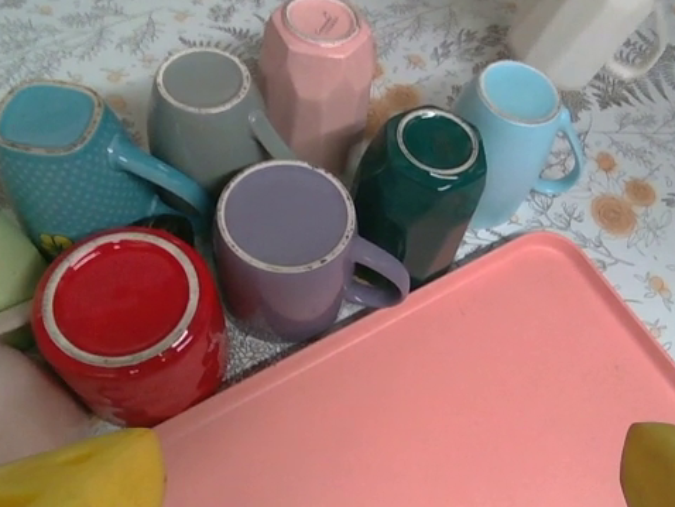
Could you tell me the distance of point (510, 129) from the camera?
331 millimetres

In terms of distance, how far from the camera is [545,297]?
0.385m

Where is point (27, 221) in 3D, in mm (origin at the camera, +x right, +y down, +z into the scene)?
(-173, -18, 320)

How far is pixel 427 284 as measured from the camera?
1.211ft

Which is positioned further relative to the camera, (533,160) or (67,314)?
(533,160)

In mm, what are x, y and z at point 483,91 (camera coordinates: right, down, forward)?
(92, -102, 338)

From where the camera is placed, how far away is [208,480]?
307 mm

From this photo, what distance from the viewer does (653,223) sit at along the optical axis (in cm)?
43.4

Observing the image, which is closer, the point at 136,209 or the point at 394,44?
the point at 136,209

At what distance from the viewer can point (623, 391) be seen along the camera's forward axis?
0.356m

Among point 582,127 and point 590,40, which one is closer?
point 590,40

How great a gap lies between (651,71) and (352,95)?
0.363 m

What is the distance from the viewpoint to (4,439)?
238 millimetres

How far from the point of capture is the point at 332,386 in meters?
0.339

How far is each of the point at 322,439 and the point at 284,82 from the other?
219 mm

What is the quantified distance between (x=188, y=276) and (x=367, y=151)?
0.124 metres

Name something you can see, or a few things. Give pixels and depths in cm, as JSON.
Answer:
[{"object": "tray", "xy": [490, 404], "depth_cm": 34.4}, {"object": "mug", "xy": [586, 34], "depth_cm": 39.0}]

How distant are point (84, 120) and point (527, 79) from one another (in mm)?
265
